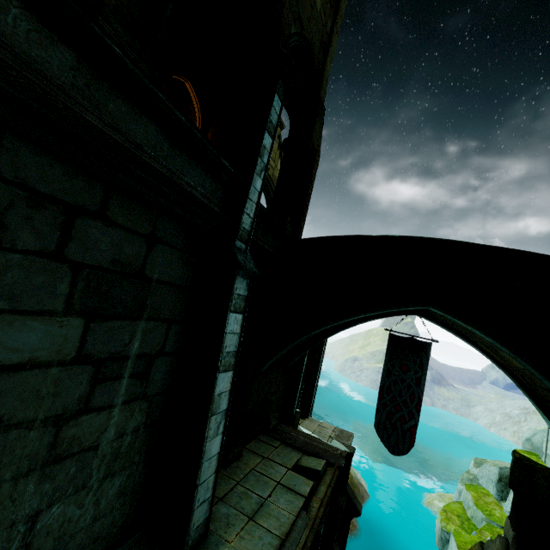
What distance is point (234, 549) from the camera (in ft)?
16.7

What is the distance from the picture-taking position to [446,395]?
2042 inches

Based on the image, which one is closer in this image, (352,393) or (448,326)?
(448,326)

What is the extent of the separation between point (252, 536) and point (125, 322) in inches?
199

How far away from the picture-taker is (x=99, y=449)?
394 cm

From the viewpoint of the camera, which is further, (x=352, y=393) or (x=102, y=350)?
(x=352, y=393)

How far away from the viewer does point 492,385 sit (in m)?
66.5

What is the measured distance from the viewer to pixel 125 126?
346cm

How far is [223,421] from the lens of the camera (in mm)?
5418

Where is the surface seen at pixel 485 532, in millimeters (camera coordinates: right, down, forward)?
(9670, 11845, 12656)

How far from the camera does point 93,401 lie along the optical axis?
3.74 metres

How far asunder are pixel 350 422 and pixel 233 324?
47.9 metres

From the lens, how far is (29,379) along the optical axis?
3025 mm

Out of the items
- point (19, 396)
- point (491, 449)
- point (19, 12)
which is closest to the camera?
point (19, 12)

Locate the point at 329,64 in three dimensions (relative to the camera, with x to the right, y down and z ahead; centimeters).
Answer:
(186, -717, 938)

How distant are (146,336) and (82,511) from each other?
2501 millimetres

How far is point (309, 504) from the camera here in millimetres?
6781

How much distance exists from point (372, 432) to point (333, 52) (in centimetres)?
4830

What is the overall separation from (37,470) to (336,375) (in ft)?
204

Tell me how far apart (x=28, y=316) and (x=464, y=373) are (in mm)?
91333

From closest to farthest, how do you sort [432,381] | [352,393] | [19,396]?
[19,396] → [352,393] → [432,381]

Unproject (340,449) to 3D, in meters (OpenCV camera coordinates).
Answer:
(2.58, 6.87, 10.80)

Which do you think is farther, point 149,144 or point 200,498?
point 200,498
